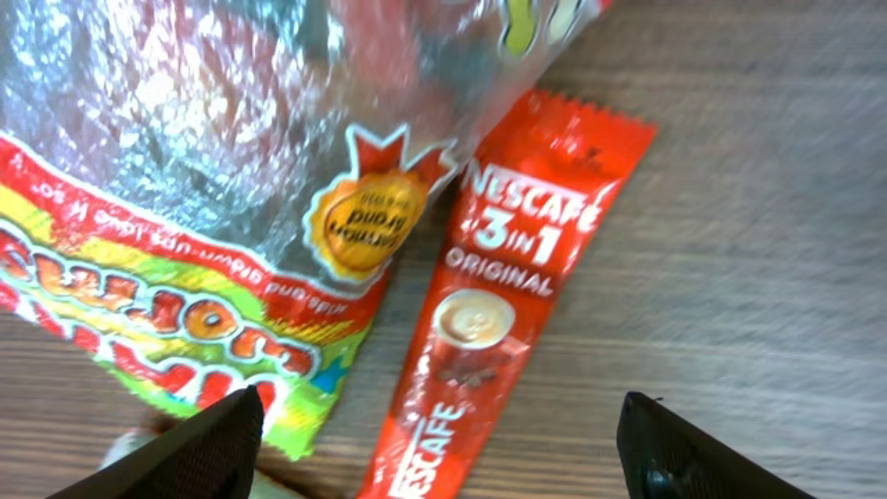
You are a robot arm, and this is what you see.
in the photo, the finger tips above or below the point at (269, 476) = above
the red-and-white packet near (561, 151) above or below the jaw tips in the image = above
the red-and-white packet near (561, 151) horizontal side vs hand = right
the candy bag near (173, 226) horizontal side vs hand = left
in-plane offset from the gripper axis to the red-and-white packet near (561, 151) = 0.026m to the right / 0.050m up
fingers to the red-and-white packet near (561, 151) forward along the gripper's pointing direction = 0.023m
